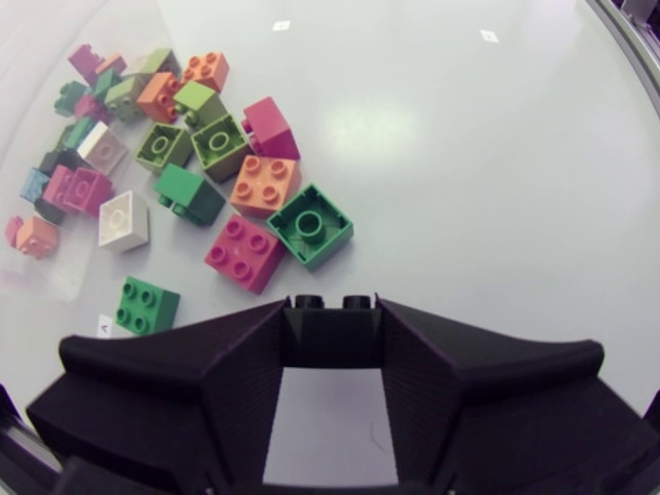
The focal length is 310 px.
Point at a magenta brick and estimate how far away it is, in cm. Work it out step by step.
Position in the image: (245, 255)
Opposite edges: (230, 279), (261, 229)
Apparent span = √((261 − 230)² + (279 − 229)²) = 59 px
Real span ≈ 3.0 cm
Distance = focal length × real span / apparent span = 310 × 3.0 / 59 = 15.8 cm
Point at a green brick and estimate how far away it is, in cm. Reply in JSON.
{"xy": [147, 305], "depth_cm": 15.0}
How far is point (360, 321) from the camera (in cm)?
9.9
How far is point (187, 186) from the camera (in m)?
0.16
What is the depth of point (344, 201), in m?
0.18
